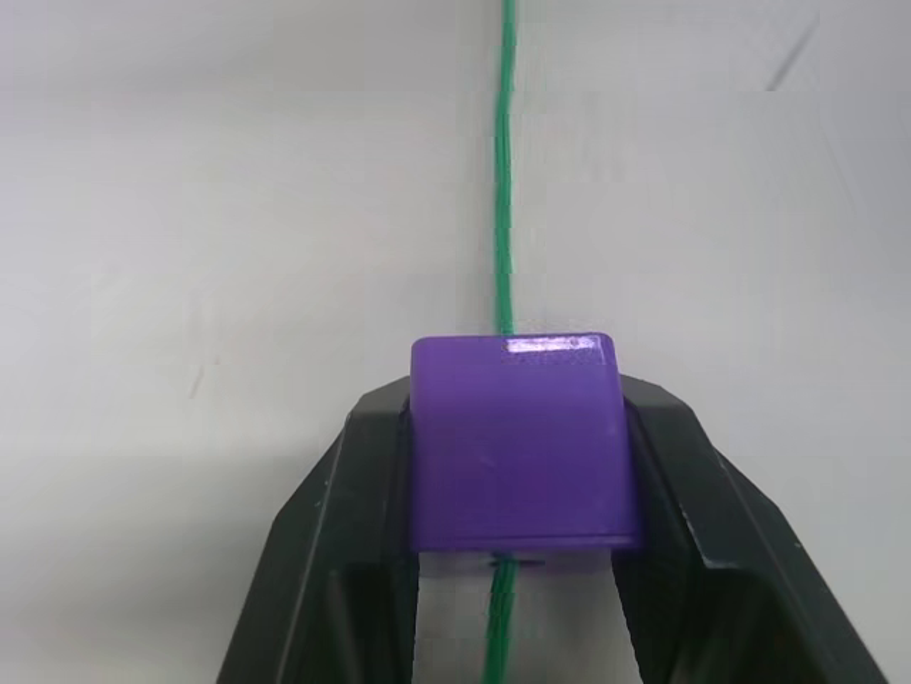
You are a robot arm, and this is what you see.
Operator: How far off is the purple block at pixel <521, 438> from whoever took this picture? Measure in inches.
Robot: 2.8 inches
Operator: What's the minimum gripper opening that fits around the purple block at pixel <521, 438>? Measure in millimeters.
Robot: 28 millimeters
